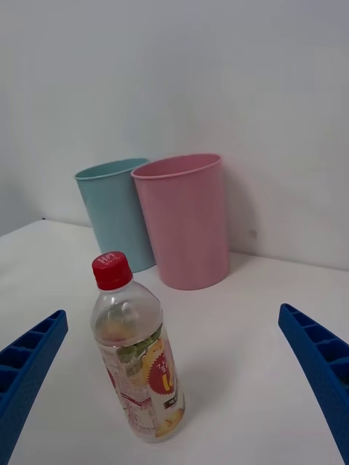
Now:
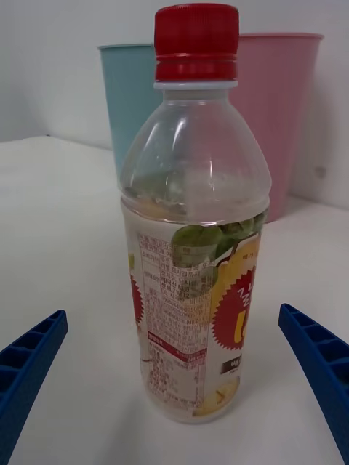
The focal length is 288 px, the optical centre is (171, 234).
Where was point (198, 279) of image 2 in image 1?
[132, 366]
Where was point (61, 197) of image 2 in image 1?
[63, 285]
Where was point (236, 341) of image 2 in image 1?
[167, 389]
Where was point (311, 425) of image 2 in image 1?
[225, 430]
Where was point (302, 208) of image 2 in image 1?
[244, 264]
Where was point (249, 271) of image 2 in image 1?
[159, 356]
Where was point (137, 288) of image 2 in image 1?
[109, 371]
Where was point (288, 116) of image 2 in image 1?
[209, 214]
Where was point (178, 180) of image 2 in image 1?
[113, 328]
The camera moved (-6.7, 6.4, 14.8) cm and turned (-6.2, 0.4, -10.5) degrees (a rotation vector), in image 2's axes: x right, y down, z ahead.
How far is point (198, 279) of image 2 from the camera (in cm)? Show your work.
Same point in image 1: (132, 366)
Lens distortion: small
Without the rotation = (132, 366) rotated by (6.2, -0.4, 10.5) degrees = (112, 321)
Disparity in x = 112 - 198 = -86 px
Pixels from centre = 112 - 171 = -59 px
Depth = (focal length * move right - pixels from centre * move ahead) / disparity = (288 * (-6.7) - (-59) * 14.8) / (-86) = (-1929.6 - (-873.2)) / (-86) = -1056.4 / (-86) = 12.3 cm
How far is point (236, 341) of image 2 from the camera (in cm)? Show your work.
Same point in image 1: (167, 389)
Lens distortion: small
Without the rotation = (167, 389) rotated by (6.2, -0.4, 10.5) degrees = (141, 348)
Disparity in x = 141 - 236 = -95 px
Pixels from centre = 141 - 171 = -30 px
Depth = (focal length * move right - pixels from centre * move ahead) / disparity = (288 * (-6.7) - (-30) * 14.8) / (-95) = (-1929.6 - (-444)) / (-95) = -1485.6 / (-95) = 15.6 cm
